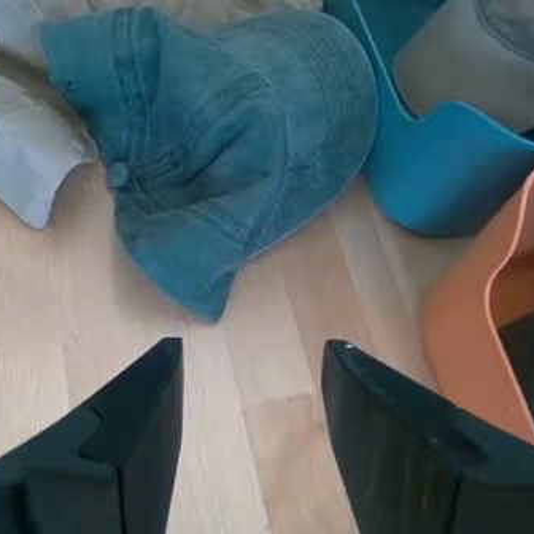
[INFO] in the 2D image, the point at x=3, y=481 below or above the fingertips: below
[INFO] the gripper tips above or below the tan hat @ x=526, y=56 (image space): below
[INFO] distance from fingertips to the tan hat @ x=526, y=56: 37 cm
